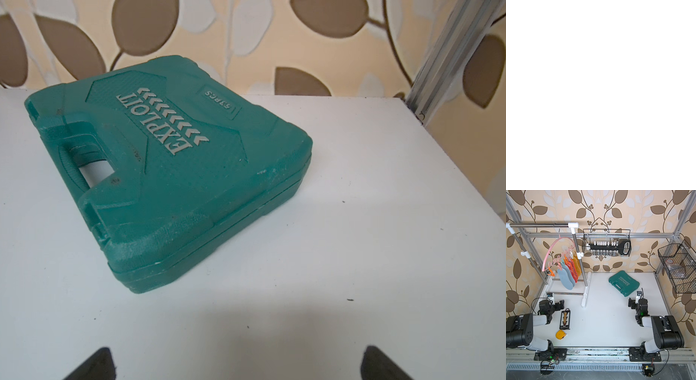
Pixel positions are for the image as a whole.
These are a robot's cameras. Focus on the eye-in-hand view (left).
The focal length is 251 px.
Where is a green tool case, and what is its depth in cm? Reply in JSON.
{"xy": [173, 171], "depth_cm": 19.4}
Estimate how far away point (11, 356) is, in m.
0.16
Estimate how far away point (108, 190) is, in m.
0.18
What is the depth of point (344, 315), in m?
0.18
